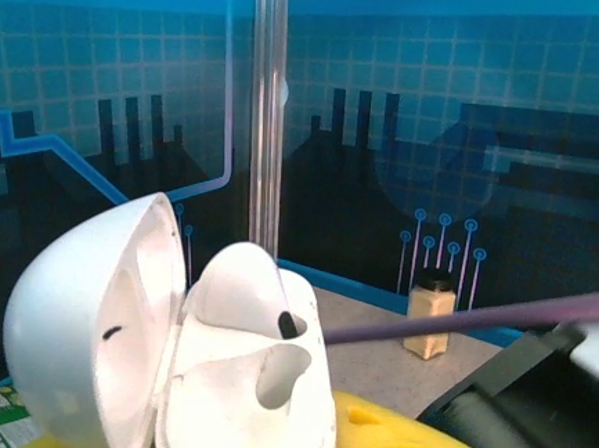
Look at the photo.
- the rounded white bump near (x=244, y=289)/the lid near (x=87, y=331) farther from lens: the rounded white bump
- the surface at (x=25, y=82)/the surface at (x=316, y=335) farther from lens: the surface at (x=25, y=82)
- the white case near (x=246, y=441)/the surface at (x=581, y=393) farther from lens: the surface at (x=581, y=393)
- the surface at (x=121, y=227)/the surface at (x=227, y=242) farther from lens: the surface at (x=227, y=242)
- the rounded white bump near (x=244, y=289) → the surface at (x=316, y=335) length: 0.012 metres
- larger camera distance the surface at (x=238, y=212) or the open socket near (x=281, y=379): the surface at (x=238, y=212)
- camera-to-surface at (x=238, y=368) distance: 0.065 metres
- the lid near (x=87, y=331) / the open socket near (x=281, y=379) distance: 0.027 metres
